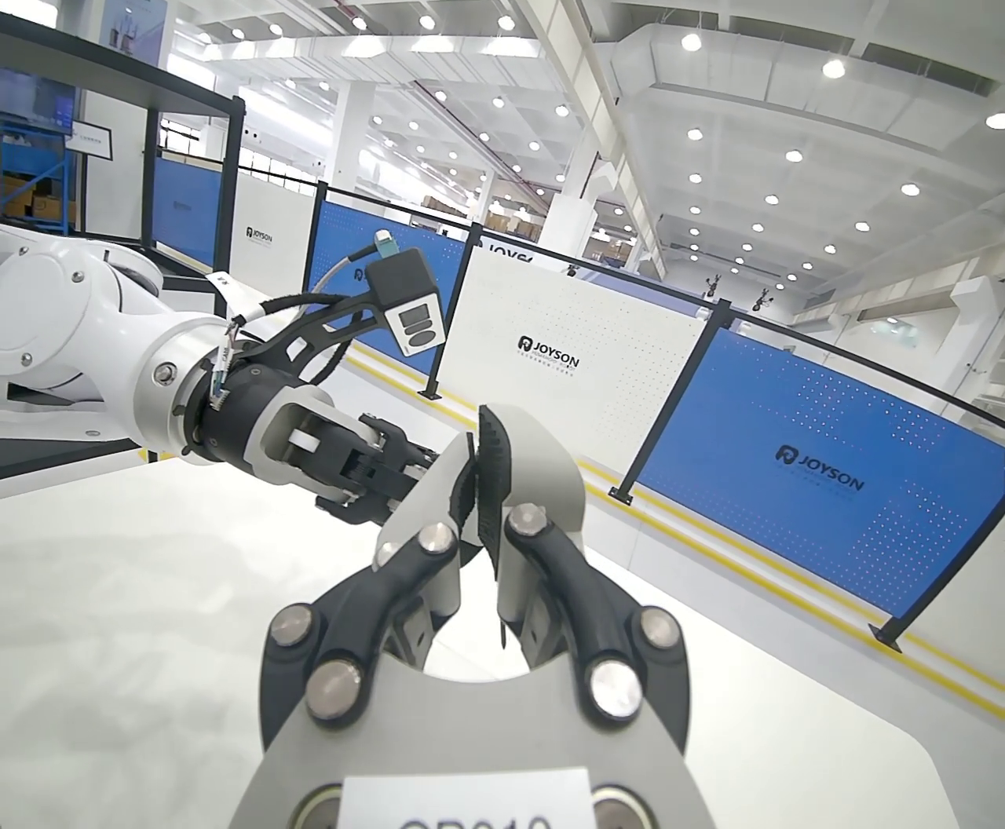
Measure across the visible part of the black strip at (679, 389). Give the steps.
Physical span ≈ 108.7 cm
Edges: (618, 500), (728, 301)
Span in pixels = √((728 - 618)² + (500 - 301)²) = 227 px
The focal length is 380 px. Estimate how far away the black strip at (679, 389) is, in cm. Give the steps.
Depth = focal length · physical span / span in pixels = 380 · 108.7 / 227 = 182.0 cm
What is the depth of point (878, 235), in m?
4.257
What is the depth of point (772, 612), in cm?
170.0
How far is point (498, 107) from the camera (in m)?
4.691
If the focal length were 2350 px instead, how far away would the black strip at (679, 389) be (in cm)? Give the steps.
Depth = focal length · physical span / span in pixels = 2350 · 108.7 / 227 = 1125.3 cm
